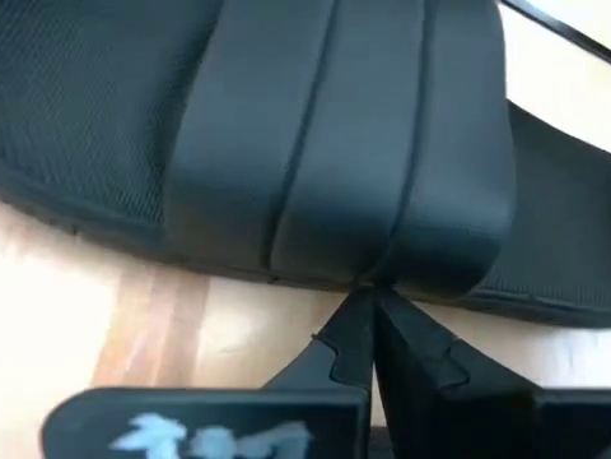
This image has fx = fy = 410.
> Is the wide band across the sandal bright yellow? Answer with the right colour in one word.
Black
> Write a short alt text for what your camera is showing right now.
A dark slide sandal with a ridged band lies on a pale wooden surface, just beyond the gripper's fingers.
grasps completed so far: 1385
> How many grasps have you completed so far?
1385 grasps
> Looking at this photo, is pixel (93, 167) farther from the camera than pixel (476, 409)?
Yep
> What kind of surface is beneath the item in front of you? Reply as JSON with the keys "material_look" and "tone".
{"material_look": "wood", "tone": "light"}
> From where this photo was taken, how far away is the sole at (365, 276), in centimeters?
The camera sees the sole at (365, 276) at a depth of 10.6 centimetres.
